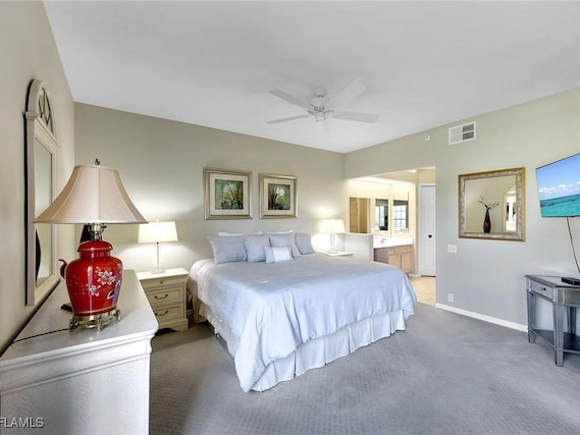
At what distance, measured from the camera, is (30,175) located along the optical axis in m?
1.39

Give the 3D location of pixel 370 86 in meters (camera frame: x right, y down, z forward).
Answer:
(0.84, -1.35, 2.78)

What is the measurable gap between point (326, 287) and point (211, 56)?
2.31 m

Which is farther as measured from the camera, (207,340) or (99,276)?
(207,340)

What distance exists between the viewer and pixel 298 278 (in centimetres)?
279

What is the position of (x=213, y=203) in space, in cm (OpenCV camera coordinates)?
(-116, -22, 421)

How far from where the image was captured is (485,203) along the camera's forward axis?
11.7ft

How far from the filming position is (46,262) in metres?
1.73

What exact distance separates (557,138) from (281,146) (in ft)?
12.3

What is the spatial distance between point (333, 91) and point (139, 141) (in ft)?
8.54

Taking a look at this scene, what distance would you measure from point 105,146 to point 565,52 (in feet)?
15.7

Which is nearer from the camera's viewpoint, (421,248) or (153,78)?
(153,78)

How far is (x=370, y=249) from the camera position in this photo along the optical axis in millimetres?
5017

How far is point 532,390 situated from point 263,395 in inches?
85.3

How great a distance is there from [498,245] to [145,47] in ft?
14.4

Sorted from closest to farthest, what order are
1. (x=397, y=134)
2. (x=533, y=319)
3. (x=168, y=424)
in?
(x=168, y=424), (x=533, y=319), (x=397, y=134)

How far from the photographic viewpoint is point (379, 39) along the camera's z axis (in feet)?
6.77

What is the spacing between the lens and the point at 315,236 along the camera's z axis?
5383mm

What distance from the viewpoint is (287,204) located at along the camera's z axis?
502 centimetres

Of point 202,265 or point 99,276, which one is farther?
point 202,265

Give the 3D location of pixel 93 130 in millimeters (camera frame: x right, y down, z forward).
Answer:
(-2384, -1053, 3411)

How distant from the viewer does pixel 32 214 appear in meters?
1.39

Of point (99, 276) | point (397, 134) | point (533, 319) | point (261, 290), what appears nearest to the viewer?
point (99, 276)
